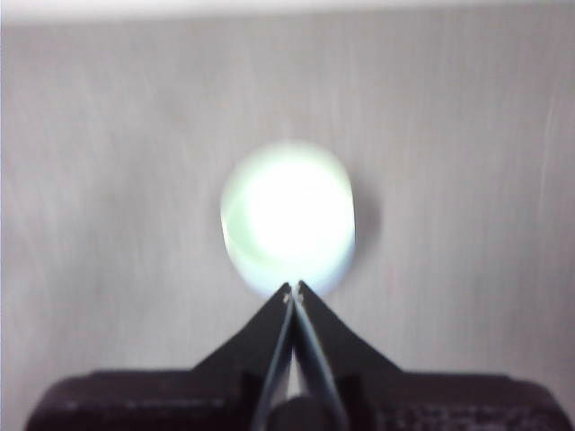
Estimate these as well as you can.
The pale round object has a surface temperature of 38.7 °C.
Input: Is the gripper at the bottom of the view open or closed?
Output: Closed, or nearly so
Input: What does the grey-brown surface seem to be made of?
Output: Possibly wood, but it's too blurry to be sure
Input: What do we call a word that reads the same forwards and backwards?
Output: A word that reads the same in both directions is called a palindrome.
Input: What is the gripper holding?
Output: Nothing that can be seen
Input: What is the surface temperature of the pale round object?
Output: 38.7 °C
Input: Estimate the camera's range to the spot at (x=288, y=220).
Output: About 0.468 metres
